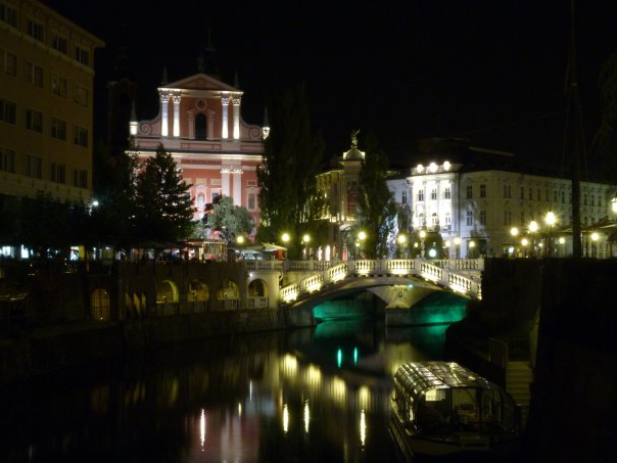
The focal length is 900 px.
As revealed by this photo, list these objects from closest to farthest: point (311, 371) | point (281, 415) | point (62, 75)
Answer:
point (281, 415), point (311, 371), point (62, 75)

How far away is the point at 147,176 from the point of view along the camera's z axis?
72747 millimetres

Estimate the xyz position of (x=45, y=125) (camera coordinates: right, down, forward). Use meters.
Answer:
(-15.67, -6.33, 53.67)

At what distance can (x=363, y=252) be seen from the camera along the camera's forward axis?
75.4 meters

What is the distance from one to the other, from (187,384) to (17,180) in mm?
17641

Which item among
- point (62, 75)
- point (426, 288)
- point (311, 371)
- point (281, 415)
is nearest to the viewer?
point (281, 415)

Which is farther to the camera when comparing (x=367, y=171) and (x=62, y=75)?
(x=367, y=171)

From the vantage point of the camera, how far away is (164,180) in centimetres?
7556

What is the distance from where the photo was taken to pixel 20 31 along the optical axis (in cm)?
5092

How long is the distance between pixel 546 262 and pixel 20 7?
3549 centimetres

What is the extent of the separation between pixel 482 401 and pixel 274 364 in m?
23.9

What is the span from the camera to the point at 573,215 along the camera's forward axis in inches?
1150

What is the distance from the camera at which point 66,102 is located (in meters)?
56.4

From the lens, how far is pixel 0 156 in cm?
4936

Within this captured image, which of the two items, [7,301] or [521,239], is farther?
[521,239]

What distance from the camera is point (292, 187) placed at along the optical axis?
6913 cm

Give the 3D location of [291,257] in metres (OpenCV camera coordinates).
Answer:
(-1.29, 1.95, 68.82)

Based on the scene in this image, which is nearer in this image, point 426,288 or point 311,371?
point 311,371

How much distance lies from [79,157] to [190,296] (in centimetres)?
1207

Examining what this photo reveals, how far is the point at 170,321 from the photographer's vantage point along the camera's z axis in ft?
177

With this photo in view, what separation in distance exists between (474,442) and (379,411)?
11895 mm

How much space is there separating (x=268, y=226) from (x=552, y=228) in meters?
24.6

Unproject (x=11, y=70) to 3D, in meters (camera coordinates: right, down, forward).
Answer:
(-16.56, -9.01, 50.26)
